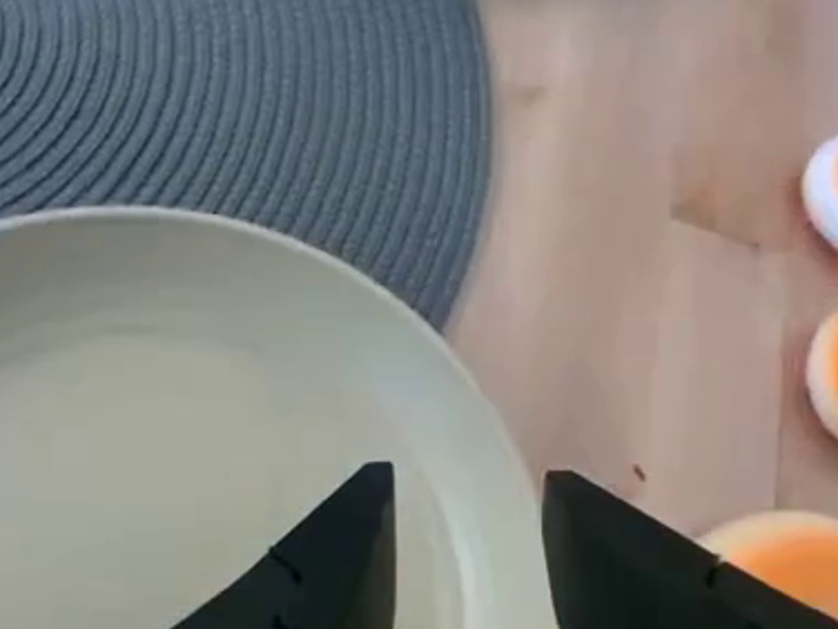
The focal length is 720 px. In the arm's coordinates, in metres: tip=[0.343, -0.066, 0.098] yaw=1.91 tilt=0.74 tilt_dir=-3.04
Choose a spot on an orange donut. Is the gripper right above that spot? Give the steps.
Orange donut: pixel (812, 578)
Going straight down, the gripper lands at: (379, 565)
Error right in the picture ≈ 0.111 m
Error up in the picture ≈ -0.004 m
Picture right, in the arm's axes = (cos(yaw), sin(yaw)) = (cos(1.91), sin(1.91)) = (-0.333, 0.943)
Picture up, in the arm's axes = (-sin(yaw), cos(yaw)) = (-0.943, -0.333)
Move = error right × picture right + error up × picture up = 0.111 × (-0.333, 0.943) + (-0.004) × (-0.943, -0.333) = (-0.033, 0.106) m
Goal = tip + move = (0.343, -0.066) + (-0.033, 0.106) = (0.310, 0.040) m
Distance to move = √((-0.033)² + 0.106²) = 0.111 m
Lined up (within 0.02 m)? 0.111 ≥ 0.02, so no
